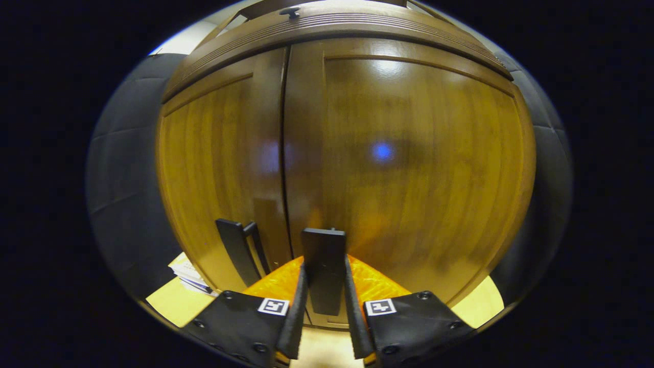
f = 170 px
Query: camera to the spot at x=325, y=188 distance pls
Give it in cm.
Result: Somewhere near 13.4 cm.
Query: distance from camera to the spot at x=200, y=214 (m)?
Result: 0.176 m, roughly.
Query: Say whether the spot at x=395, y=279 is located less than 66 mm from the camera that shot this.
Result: no
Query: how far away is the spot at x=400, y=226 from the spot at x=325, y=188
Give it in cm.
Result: roughly 7.7 cm
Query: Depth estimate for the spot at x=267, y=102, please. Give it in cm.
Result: Estimated at 11.8 cm.
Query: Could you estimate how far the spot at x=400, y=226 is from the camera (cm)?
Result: Maybe 13.4 cm.
